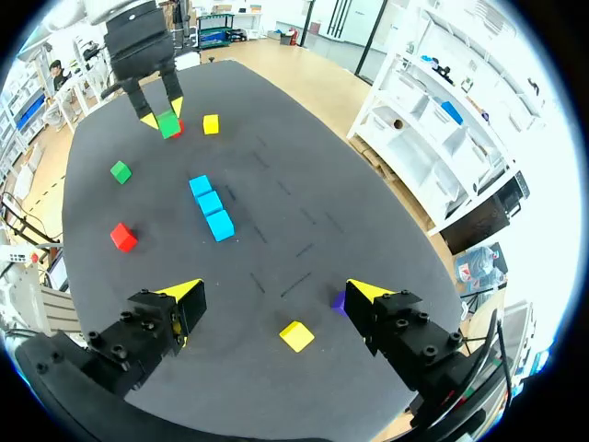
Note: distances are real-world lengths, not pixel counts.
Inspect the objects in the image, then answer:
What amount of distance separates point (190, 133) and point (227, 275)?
1.017ft

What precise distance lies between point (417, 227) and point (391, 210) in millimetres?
78

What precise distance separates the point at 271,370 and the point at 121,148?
1.737 ft

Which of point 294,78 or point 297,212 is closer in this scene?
point 297,212

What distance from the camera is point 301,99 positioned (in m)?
1.767

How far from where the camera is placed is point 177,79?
0.196m

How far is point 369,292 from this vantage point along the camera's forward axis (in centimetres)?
8.5

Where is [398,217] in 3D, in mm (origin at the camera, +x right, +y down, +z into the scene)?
(238, 6, 351)

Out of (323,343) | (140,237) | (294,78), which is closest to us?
(323,343)

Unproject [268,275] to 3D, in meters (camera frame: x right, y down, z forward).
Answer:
(-0.020, 0.086, 0.264)

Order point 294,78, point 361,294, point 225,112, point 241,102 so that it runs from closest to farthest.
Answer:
point 361,294 → point 225,112 → point 241,102 → point 294,78

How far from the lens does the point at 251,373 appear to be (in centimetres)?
19.6

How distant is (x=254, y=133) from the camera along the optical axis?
389mm

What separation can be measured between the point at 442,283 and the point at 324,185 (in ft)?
1.127

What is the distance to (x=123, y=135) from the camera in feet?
1.109

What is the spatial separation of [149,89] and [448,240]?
2158 mm

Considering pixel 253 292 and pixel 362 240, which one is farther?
pixel 362 240

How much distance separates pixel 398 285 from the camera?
285 millimetres

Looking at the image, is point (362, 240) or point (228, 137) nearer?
point (362, 240)

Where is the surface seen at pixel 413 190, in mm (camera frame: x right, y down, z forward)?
(1021, -193, 1261)

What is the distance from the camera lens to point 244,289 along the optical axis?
9.84 inches

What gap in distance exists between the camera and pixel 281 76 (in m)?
1.990

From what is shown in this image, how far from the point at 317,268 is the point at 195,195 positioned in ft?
0.697
